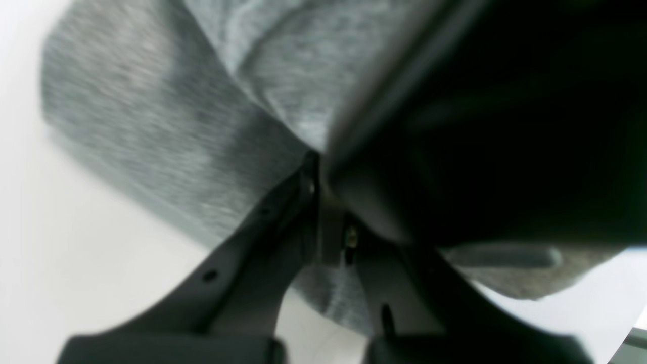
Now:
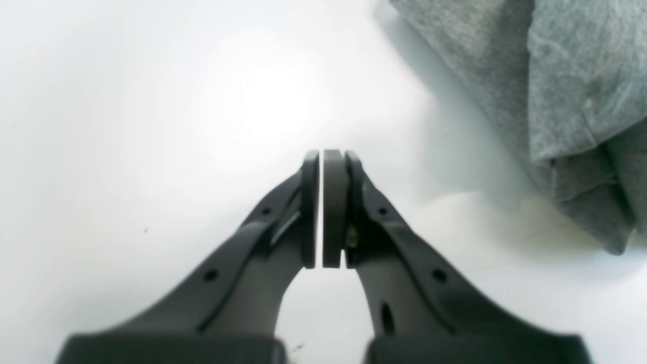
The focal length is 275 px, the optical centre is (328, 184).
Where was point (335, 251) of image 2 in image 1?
on the gripper
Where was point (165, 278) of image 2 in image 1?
out of view
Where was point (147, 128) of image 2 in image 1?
out of view
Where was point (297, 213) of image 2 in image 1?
on the gripper
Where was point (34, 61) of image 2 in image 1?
out of view
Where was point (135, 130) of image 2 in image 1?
out of view
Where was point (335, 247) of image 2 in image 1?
on the gripper
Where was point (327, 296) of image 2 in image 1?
out of view
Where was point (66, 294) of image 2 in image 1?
out of view
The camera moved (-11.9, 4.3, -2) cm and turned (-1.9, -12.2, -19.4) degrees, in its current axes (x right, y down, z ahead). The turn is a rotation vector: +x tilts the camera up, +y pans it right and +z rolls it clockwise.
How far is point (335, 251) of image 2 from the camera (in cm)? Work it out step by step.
In image 1: it moves with the camera, so can't triangulate
Estimated depth ≈ 9.7 cm
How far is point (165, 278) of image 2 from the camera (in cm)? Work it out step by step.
In image 1: out of view, so can't triangulate
Estimated depth ≈ 17.1 cm
